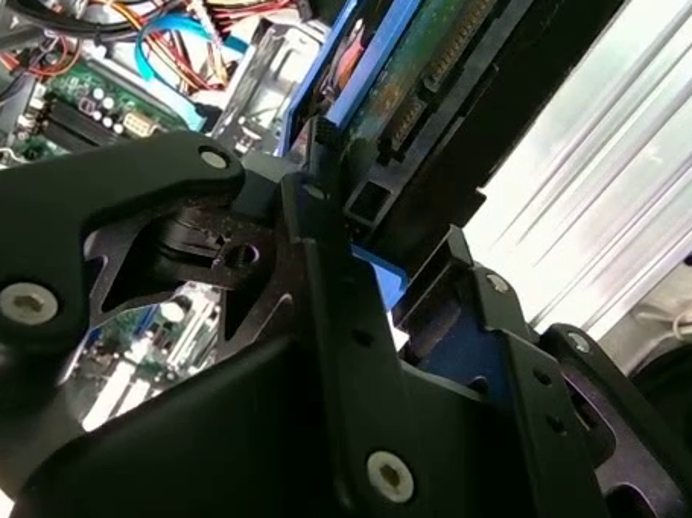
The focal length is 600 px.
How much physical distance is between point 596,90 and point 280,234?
15.66 inches

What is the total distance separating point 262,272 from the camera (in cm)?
11.6

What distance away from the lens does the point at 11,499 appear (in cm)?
6.1

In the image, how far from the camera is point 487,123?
0.122 metres

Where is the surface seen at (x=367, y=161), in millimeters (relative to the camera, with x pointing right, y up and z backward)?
(5, 21, -131)

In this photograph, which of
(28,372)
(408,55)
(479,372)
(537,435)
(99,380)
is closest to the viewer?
(28,372)

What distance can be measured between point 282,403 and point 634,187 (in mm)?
459

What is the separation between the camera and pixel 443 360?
122mm

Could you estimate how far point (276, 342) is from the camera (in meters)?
0.087

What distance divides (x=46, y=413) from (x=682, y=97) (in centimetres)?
47.4

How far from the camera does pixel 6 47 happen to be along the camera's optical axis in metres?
0.370

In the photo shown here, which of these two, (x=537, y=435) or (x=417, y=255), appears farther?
(x=417, y=255)

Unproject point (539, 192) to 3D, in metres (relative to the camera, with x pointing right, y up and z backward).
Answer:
(0.152, 0.053, -0.476)

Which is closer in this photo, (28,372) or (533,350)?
(28,372)

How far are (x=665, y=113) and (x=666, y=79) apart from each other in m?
0.025

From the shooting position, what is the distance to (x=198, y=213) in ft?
0.342

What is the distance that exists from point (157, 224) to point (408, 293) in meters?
0.061

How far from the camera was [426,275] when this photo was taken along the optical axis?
0.448ft

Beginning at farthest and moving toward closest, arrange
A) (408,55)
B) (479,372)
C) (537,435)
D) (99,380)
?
(99,380) > (408,55) > (479,372) > (537,435)

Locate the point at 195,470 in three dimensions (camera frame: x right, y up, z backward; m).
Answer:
(-0.016, -0.022, -0.064)

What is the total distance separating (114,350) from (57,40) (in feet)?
0.940

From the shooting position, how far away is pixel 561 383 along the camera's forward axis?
10.0 cm
